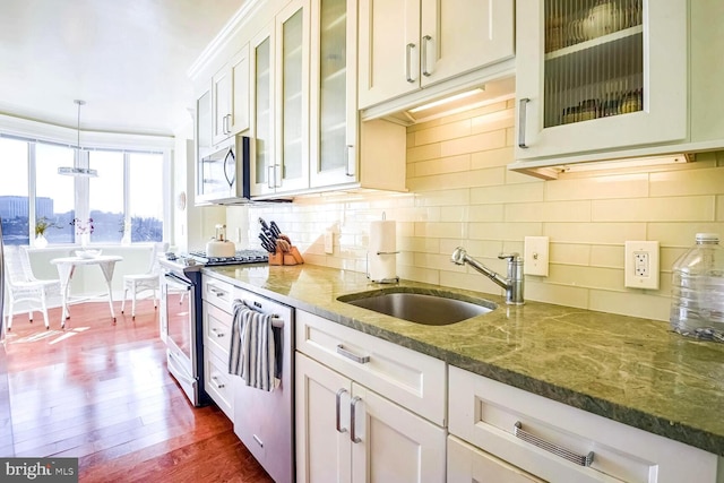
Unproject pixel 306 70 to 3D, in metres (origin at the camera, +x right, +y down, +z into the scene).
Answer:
(-0.29, -0.89, 1.81)

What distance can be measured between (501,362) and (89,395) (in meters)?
2.83

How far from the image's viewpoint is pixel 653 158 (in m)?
0.91

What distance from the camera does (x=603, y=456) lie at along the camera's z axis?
60cm

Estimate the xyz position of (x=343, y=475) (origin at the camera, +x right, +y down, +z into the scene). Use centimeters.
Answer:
(-6, 76, 113)

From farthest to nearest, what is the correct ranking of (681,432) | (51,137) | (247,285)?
1. (51,137)
2. (247,285)
3. (681,432)

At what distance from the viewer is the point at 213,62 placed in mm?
2775

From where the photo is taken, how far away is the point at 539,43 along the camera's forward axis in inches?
37.5

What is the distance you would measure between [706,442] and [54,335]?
4938mm

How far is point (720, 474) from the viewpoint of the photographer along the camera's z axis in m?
0.49

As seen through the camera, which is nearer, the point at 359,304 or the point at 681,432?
the point at 681,432

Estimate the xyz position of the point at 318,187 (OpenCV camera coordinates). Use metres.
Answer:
(-0.22, -0.28, 1.76)

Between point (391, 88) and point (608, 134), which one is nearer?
point (608, 134)

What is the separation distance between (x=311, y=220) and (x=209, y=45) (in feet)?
5.35

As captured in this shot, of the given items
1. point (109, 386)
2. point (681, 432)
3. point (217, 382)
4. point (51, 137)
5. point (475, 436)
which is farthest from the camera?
point (51, 137)

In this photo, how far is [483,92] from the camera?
124 centimetres

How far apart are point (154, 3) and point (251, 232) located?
1.80 metres

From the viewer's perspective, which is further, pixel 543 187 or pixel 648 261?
pixel 543 187

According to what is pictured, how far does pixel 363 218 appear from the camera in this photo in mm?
1974

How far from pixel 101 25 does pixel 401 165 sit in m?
2.49

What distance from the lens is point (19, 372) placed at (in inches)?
106

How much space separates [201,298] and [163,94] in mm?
2902

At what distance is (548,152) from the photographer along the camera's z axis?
0.94m
